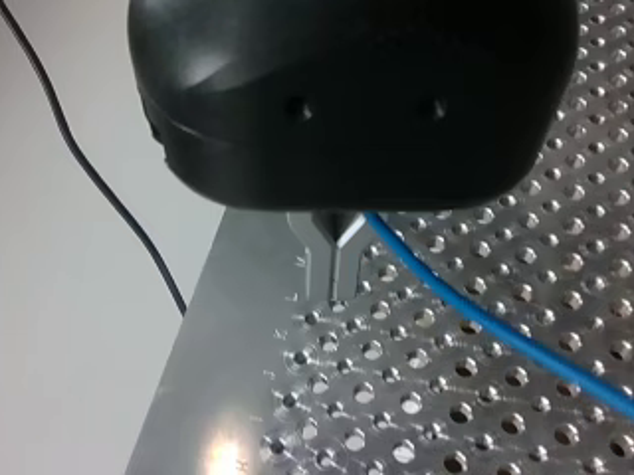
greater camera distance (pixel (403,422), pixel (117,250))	Pixel (117,250).
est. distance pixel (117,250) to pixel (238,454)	93.8cm.
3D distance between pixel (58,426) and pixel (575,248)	90.6cm.
